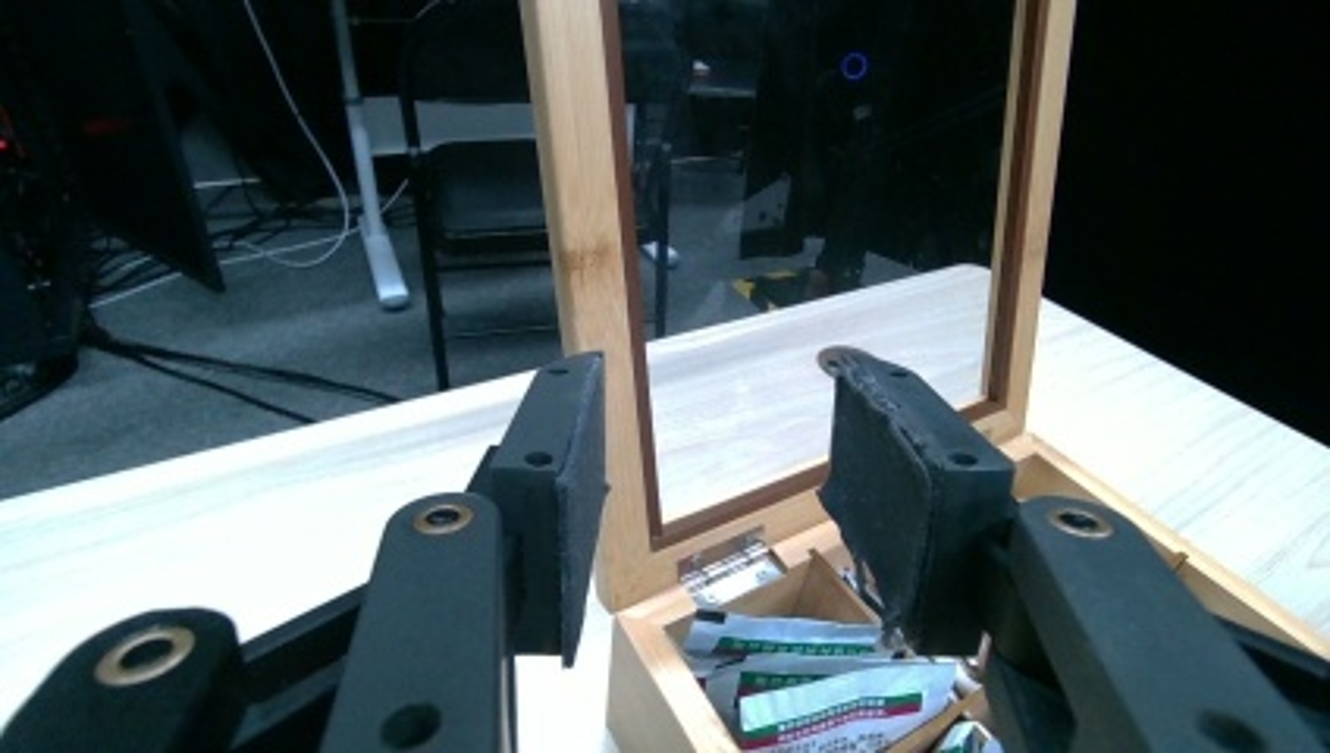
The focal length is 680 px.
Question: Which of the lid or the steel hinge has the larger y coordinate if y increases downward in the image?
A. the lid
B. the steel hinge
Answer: B.

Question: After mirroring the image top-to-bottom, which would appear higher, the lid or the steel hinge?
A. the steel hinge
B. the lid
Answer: A.

